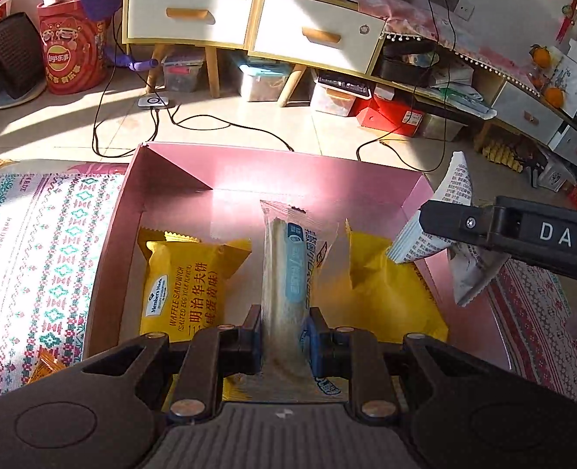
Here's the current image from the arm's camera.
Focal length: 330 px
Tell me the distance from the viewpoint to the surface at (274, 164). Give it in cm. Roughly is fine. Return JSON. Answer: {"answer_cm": 26}
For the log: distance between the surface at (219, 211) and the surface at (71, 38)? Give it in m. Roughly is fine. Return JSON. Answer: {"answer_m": 1.00}
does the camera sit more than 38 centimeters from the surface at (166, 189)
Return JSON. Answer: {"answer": false}
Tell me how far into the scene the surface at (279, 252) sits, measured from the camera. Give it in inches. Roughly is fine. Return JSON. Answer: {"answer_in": 6}
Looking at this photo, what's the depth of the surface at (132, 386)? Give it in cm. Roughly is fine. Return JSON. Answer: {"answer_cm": 6}
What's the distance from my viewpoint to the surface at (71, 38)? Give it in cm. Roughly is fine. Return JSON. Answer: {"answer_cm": 72}
